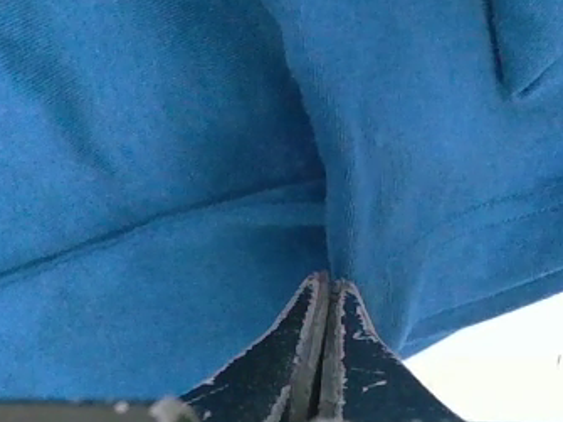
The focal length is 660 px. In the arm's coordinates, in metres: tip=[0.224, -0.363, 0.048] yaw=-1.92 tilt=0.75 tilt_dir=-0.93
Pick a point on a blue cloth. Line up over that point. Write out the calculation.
Blue cloth: pixel (162, 64)
Spot straight below the gripper: (295, 262)
Gap right in the image ≈ -0.030 m
Gap up in the image ≈ 0.050 m
Image right, in the arm's axes = (cos(yaw), sin(yaw)) = (cos(-1.92), sin(-1.92)) = (-0.342, -0.940)
Image up, in the arm's axes = (-sin(yaw), cos(yaw)) = (0.940, -0.342)
Move = gap right * image right + gap up * image up = -0.030 * (-0.342, -0.940) + 0.050 * (0.940, -0.342) = (0.057, 0.011) m
Target = tip + move = (0.224, -0.363) + (0.057, 0.011) = (0.281, -0.352) m
Distance to move = sqrt(0.057^2 + 0.011^2) = 0.058 m
Lined up before moving (within 0.02 m)? 0.058 >= 0.02, so no
